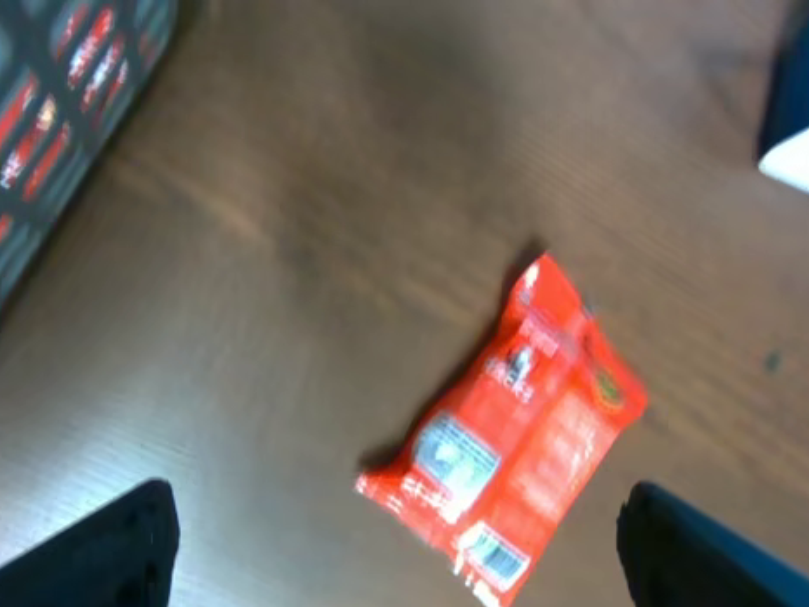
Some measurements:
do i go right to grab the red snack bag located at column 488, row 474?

Yes.

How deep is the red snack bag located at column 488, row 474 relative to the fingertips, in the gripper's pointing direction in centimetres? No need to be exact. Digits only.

16

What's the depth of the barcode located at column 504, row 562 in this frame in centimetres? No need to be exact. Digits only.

30

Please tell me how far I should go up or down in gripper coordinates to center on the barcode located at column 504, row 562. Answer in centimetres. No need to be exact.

down: 18

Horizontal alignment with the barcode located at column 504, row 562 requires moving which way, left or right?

right

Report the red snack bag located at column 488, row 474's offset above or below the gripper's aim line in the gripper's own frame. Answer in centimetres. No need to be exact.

down: 13

